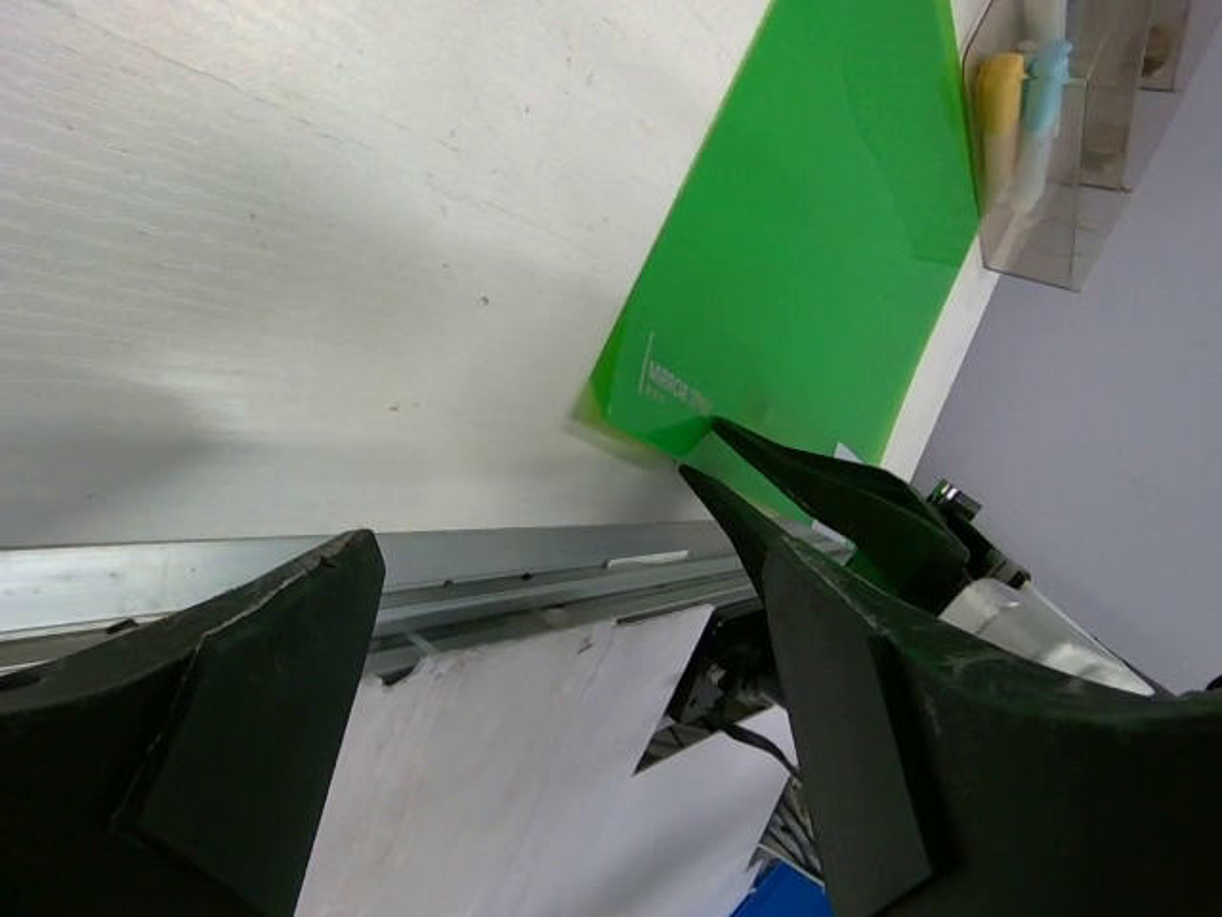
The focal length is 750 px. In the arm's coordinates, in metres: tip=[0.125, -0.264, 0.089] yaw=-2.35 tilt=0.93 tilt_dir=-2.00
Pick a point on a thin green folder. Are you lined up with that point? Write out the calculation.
Thin green folder: pixel (799, 272)
Where the gripper would land if lowered vertically: (350, 430)
Offset right in the image ≈ 0.218 m
Offset up in the image ≈ -0.019 m (measured parallel to the ground, though from here the point appears above the landing spot)
Image right, in the arm's axes = (cos(yaw), sin(yaw)) = (cos(-2.35), sin(-2.35)) = (-0.703, -0.711)
Image up, in the arm's axes = (-sin(yaw), cos(yaw)) = (0.711, -0.703)
Move = offset right * image right + offset up * image up = 0.218 * (-0.703, -0.711) + (-0.019) * (0.711, -0.703) = (-0.167, -0.142) m
Goal = tip + move = (0.125, -0.264) + (-0.167, -0.142) = (-0.042, -0.406) m
Distance to move = sqrt((-0.167)^2 + (-0.142)^2) = 0.219 m
Lined up (within 0.02 m)? 0.219 >= 0.02, so no
